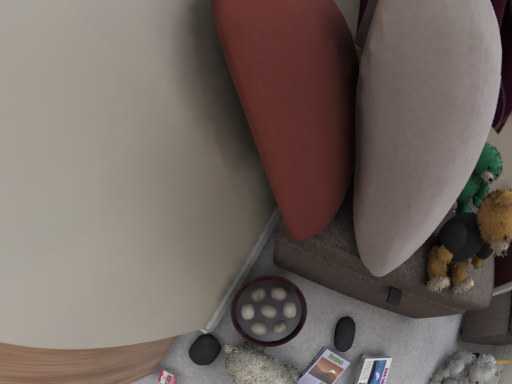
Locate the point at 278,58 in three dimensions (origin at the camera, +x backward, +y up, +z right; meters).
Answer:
(-0.110, 0.089, 0.015)

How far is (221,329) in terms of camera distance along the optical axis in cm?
53.6

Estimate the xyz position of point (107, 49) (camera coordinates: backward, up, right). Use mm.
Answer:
(-66, 79, -82)

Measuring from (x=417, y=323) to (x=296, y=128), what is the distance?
870 millimetres

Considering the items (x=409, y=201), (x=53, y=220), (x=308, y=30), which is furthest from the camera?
(x=409, y=201)

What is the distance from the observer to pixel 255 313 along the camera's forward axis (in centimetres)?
47.1

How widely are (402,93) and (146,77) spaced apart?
0.160 metres

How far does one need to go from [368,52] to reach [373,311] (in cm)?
75.4

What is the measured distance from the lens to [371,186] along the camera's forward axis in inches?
6.86

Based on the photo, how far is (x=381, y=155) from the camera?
137 mm

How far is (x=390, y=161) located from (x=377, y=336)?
2.331 feet

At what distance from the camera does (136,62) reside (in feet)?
0.289

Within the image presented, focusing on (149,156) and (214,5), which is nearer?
(214,5)

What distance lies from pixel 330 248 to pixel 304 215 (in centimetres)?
11.8

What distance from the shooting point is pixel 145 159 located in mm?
132

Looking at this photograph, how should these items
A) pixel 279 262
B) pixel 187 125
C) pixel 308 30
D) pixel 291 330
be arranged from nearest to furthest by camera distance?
1. pixel 308 30
2. pixel 187 125
3. pixel 291 330
4. pixel 279 262

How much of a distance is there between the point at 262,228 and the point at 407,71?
0.579m

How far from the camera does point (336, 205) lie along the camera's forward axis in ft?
0.872

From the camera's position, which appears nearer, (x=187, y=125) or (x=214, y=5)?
(x=214, y=5)

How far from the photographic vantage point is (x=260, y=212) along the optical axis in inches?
20.15

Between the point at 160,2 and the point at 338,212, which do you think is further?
the point at 338,212

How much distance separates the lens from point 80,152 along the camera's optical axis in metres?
0.080

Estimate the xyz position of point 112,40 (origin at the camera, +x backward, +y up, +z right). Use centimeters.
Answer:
(-6.6, 8.4, -8.0)
